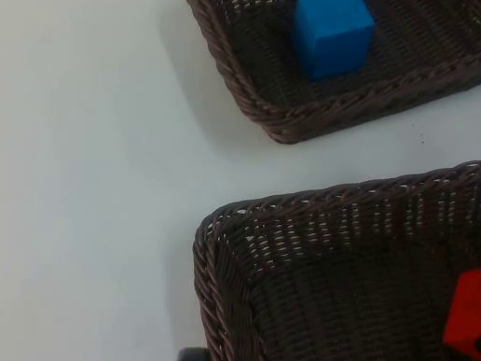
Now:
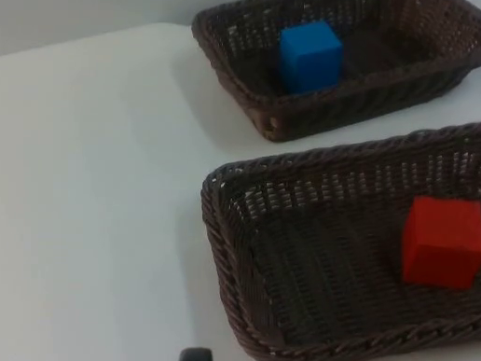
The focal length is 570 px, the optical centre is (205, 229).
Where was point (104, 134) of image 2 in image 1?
[76, 124]
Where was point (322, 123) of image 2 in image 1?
[342, 124]
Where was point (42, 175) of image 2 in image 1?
[1, 183]
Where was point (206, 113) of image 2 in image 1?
[200, 95]
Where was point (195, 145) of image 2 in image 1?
[186, 144]
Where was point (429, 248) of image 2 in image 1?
[469, 341]
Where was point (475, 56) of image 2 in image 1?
out of view
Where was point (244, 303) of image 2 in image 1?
out of view
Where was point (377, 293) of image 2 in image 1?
out of view
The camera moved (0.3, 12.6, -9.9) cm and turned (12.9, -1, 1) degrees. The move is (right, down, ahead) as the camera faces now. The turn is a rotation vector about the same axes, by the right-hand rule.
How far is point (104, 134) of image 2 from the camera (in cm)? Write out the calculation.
Same point in image 1: (76, 124)
Lens distortion: small
With the camera's turn undone = (76, 124) rotated by (-12.9, 1, -1) degrees = (88, 256)
Disparity in y = 256 − 134 = 122 px
Pixels from centre = 256 − 229 = 27 px
Depth = (focal length × move down − pixels from centre × move ahead) / disparity = (570 × 12.6 − 27 × (-9.9)) / 122 = (7182 − (-267.3)) / 122 = 7449.3 / 122 = 61.1 cm
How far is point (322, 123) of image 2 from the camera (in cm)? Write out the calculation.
Same point in image 1: (342, 124)
Lens distortion: small
With the camera's turn undone = (342, 124) rotated by (-12.9, 1, -1) degrees = (350, 251)
Disparity in y = 251 − 123 = 128 px
Pixels from centre = 251 − 229 = 22 px
Depth = (focal length × move down − pixels from centre × move ahead) / disparity = (570 × 12.6 − 22 × (-9.9)) / 128 = (7182 − (-217.8)) / 128 = 7399.8 / 128 = 57.8 cm
